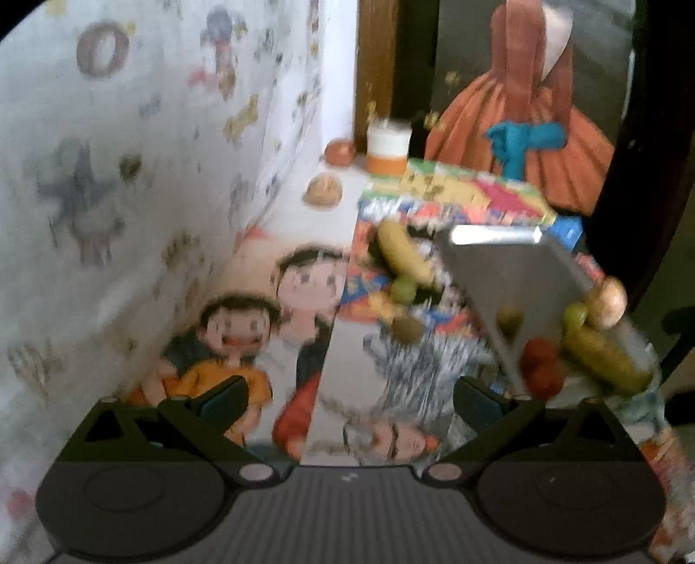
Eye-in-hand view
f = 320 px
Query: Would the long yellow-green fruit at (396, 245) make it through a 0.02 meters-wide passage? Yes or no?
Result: No
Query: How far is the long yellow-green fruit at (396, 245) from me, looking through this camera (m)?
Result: Roughly 0.338 meters from the viewpoint.
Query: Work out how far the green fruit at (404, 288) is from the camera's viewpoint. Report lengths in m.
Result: It's 0.302 meters away.
